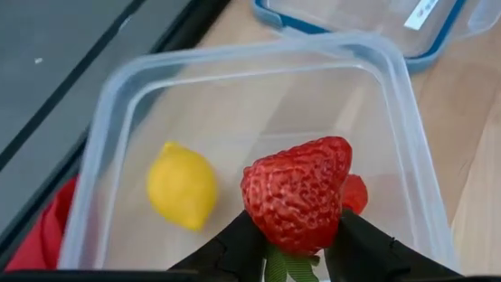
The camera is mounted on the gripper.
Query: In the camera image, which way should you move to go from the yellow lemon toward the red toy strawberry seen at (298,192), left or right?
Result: right
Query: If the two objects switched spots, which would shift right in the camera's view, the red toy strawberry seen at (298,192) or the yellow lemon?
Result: the yellow lemon
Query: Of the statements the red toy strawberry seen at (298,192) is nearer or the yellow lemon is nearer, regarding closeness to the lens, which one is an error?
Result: the yellow lemon is nearer
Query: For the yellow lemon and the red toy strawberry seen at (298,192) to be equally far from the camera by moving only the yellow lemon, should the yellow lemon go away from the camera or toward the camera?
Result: toward the camera
